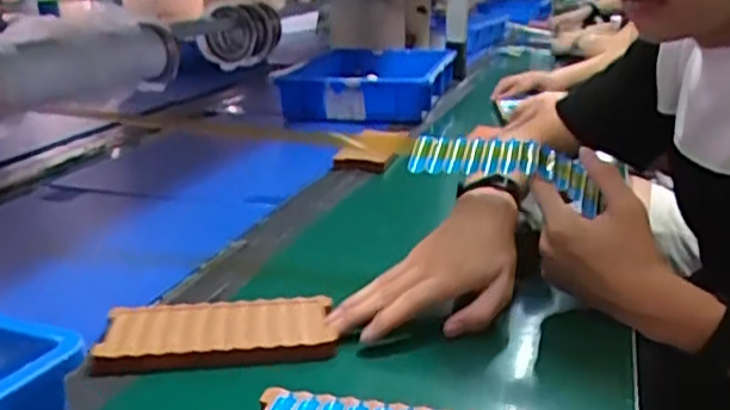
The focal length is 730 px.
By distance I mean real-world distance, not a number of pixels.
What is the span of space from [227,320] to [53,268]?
27.96 inches

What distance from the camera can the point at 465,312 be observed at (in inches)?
21.84

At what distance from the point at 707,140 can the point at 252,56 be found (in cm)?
80.9

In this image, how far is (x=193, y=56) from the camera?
1296 mm

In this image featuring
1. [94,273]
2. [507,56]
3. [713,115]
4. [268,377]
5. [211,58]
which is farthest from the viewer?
[507,56]

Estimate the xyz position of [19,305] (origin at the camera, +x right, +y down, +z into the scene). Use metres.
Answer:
(-0.565, 0.165, 1.187)

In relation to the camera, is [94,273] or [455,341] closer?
[455,341]

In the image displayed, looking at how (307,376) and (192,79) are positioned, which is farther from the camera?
(192,79)

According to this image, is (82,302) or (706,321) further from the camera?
(82,302)

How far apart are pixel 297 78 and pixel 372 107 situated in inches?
5.20

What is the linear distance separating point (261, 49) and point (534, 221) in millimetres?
742

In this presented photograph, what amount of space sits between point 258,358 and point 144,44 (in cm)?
59.8

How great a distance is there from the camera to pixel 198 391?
0.510 metres

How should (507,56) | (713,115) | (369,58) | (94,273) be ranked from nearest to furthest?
(713,115), (94,273), (369,58), (507,56)

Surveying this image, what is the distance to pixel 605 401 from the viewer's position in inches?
19.25

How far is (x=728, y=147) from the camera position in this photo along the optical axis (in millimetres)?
657

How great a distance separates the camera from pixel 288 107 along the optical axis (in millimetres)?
1233

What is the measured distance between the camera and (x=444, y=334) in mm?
564

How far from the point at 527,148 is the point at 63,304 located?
2.843 ft

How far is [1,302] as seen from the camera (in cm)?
118.3

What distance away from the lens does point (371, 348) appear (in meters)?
0.549

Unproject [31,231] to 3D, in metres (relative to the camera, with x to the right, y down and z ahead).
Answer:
(-0.518, 0.042, 1.128)

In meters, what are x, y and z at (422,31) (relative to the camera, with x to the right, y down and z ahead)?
(0.131, -0.394, 1.650)
